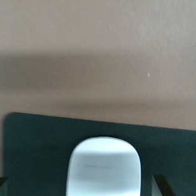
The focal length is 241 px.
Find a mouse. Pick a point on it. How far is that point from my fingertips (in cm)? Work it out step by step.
Where the fingertips would meet: at (82, 180), depth ≈ 16.4 cm
Mouse: at (102, 189), depth ≈ 19.1 cm
Ahead = object depth - fingertip depth = 19.1 - 16.4 = 2.7 cm
Right of the fingertips ≈ 1.4 cm
Down from the fingertips ≈ 1.7 cm
Distance = √(ahead² + right² + down²) = √(2.7² + 1.4² + 1.7²) = 3.5 cm
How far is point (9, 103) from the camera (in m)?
0.19
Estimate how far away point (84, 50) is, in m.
0.18
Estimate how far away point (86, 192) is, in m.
0.19
